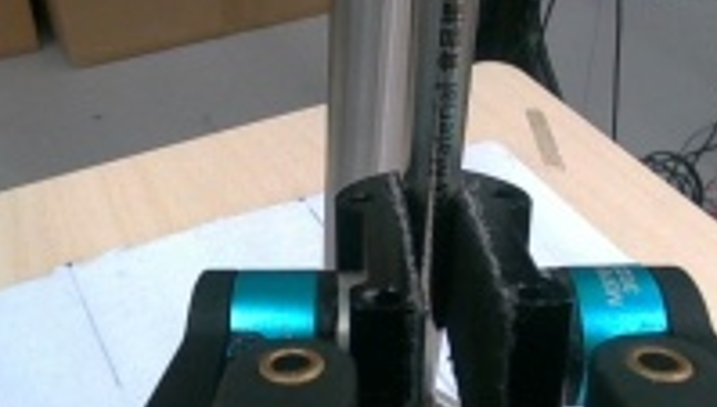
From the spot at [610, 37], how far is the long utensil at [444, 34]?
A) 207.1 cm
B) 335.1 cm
A

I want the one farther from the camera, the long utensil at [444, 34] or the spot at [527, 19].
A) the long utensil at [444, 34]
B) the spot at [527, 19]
B

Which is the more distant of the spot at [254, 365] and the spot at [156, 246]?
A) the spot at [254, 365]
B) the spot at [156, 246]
B

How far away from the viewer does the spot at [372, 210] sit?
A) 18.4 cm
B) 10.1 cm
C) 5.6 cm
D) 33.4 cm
B

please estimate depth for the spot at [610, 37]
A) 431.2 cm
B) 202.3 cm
B

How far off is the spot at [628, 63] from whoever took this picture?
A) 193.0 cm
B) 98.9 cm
A

